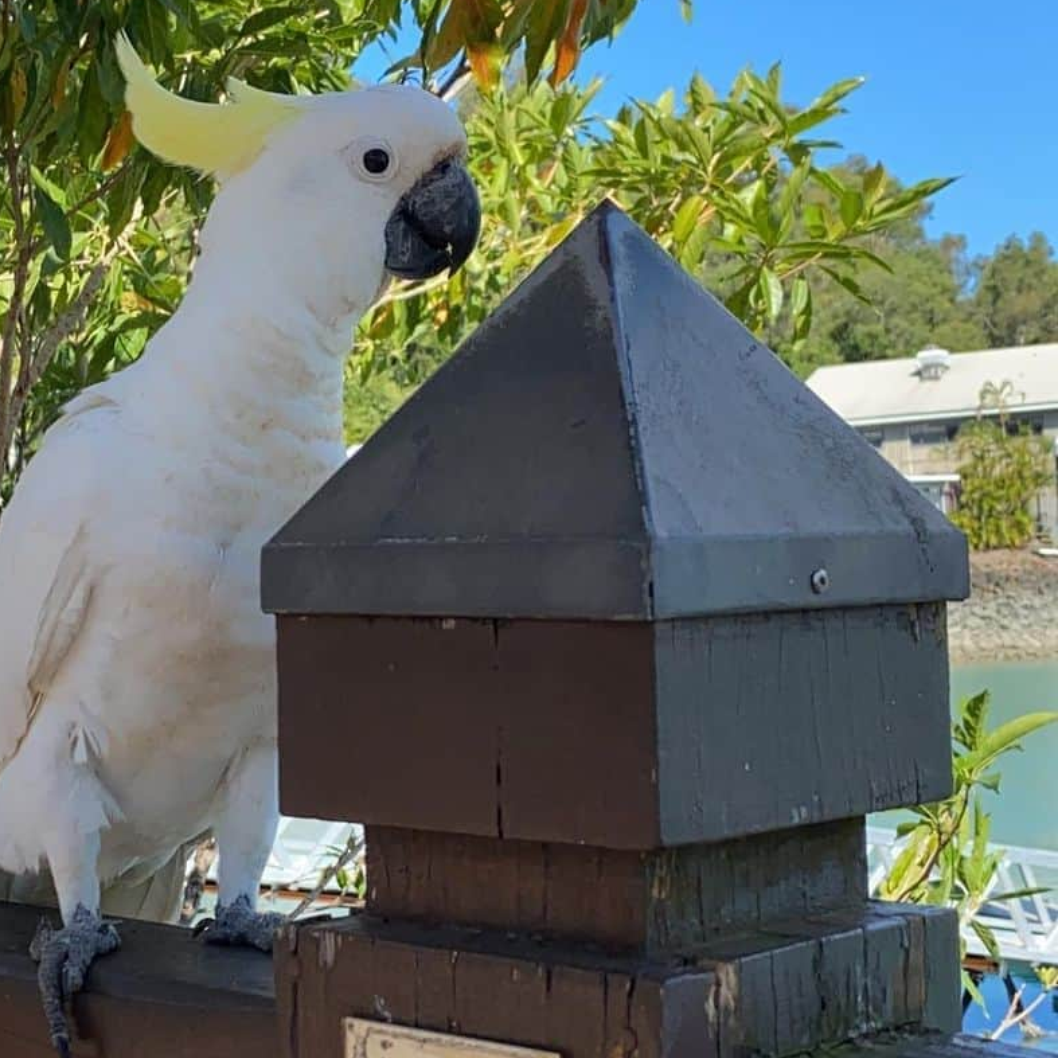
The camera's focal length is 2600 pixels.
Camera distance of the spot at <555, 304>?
77.4 cm
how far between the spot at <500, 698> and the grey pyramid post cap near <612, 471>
7.4 cm
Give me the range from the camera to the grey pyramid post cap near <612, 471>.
73.4 cm
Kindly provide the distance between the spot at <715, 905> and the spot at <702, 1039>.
4.1 cm
